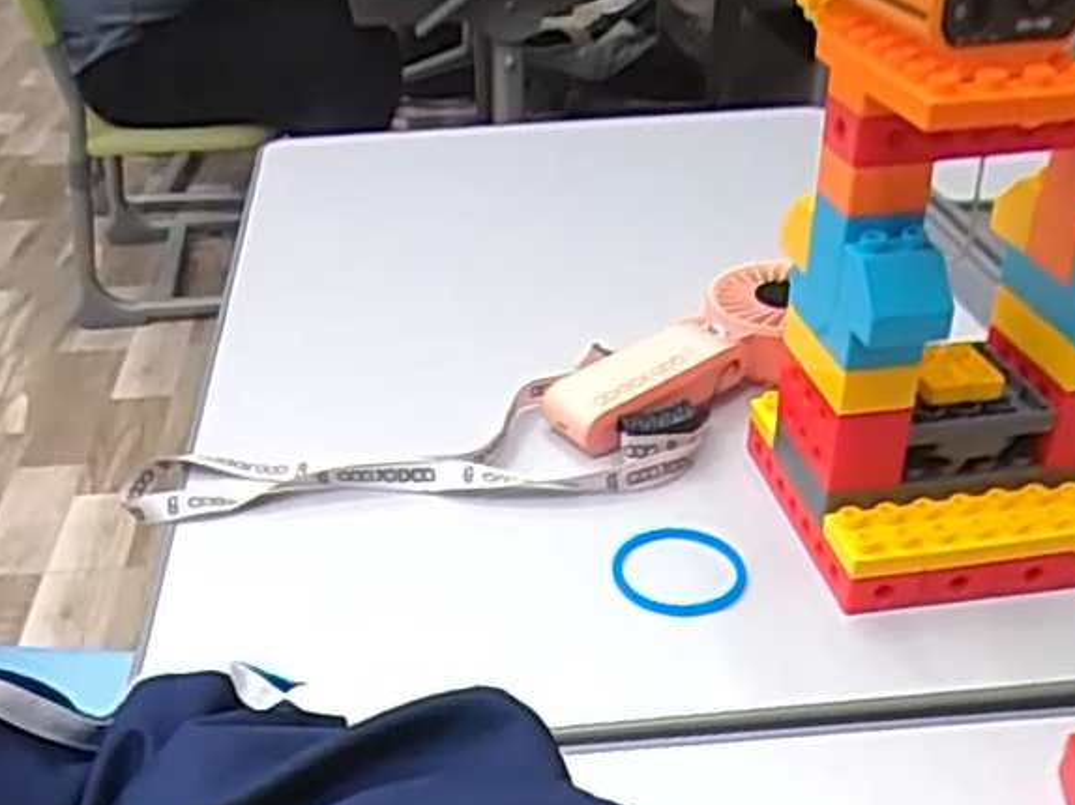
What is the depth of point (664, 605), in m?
0.49
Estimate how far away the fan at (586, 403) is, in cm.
56.8
